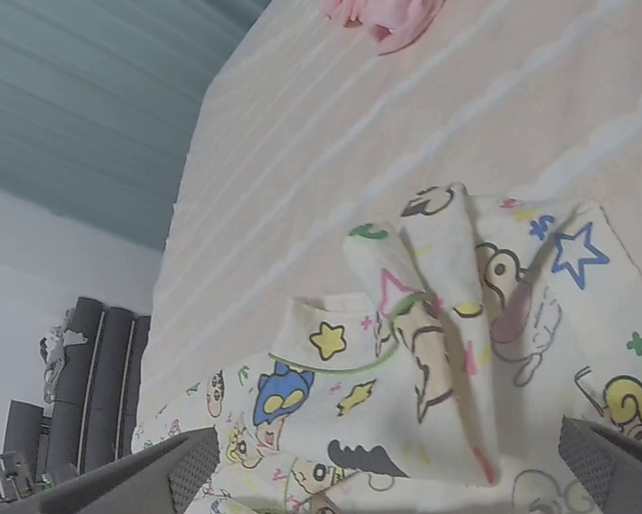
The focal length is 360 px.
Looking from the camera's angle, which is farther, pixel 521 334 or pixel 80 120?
pixel 80 120

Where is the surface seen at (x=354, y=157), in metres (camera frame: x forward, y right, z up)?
(0.283, 0.026, 0.079)

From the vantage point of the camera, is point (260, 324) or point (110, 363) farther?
point (110, 363)

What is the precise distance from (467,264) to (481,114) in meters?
0.109

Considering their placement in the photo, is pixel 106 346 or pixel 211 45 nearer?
pixel 211 45

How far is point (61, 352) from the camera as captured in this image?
5.482 feet

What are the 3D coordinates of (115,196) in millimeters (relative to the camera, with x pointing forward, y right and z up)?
(2022, -1218, 346)

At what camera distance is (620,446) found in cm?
5.8

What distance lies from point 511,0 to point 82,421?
82.37 inches

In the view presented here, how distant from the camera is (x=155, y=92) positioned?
158.3 cm

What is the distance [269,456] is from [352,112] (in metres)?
0.280

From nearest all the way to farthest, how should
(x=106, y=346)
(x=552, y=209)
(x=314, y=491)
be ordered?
(x=552, y=209) < (x=314, y=491) < (x=106, y=346)

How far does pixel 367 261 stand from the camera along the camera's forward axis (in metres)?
0.144

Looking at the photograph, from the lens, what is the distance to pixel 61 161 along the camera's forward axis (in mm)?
1765

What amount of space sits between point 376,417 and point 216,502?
17.6 centimetres

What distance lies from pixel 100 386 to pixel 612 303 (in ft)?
6.869

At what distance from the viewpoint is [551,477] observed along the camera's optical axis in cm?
10.3

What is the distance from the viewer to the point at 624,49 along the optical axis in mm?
124

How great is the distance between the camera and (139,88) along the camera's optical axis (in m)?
1.551

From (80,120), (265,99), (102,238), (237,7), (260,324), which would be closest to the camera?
(260,324)

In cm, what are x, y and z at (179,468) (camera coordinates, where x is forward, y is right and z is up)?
(7.7, -3.5, -4.9)

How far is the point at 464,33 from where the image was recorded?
228 mm

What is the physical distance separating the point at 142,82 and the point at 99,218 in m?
0.956
